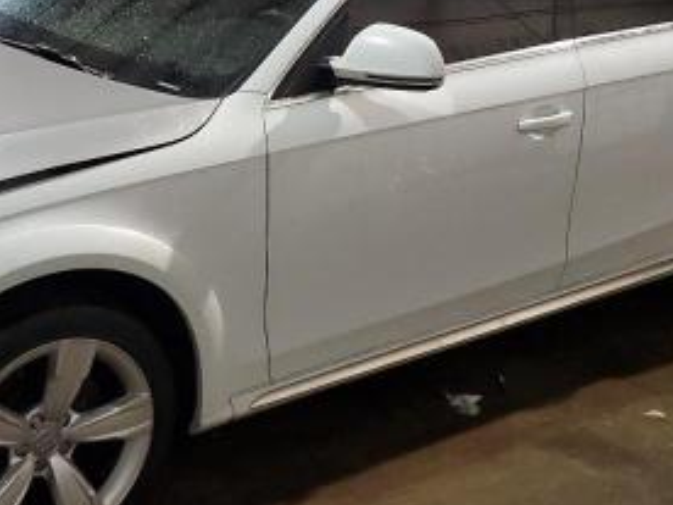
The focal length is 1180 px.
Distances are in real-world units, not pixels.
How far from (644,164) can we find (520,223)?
53 centimetres

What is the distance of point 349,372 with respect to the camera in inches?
121

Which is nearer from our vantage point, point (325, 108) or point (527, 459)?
point (325, 108)

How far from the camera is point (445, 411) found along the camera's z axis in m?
3.59

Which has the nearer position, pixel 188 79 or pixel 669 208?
pixel 188 79

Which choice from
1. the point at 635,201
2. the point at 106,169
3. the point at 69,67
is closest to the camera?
the point at 106,169

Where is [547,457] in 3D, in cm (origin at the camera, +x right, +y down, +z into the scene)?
(58, 57, 339)

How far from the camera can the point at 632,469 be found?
11.0 feet

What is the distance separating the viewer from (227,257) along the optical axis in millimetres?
2676

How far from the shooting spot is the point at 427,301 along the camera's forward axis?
10.3ft

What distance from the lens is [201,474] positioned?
3163mm

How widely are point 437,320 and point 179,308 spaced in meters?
0.86

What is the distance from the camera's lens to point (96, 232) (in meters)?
2.42

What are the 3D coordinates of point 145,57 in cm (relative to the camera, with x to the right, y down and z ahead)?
(-48, -48, 289)

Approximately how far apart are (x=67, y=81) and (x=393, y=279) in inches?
37.6

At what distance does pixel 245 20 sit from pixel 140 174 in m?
0.61

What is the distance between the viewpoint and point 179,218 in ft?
8.43

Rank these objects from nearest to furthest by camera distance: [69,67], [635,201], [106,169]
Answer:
1. [106,169]
2. [69,67]
3. [635,201]

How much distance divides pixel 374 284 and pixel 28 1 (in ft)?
4.42

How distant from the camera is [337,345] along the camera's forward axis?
300cm

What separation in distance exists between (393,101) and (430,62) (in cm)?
21

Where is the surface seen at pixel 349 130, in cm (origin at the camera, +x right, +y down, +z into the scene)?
(3, -29, 280)

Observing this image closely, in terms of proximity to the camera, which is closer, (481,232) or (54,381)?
(54,381)
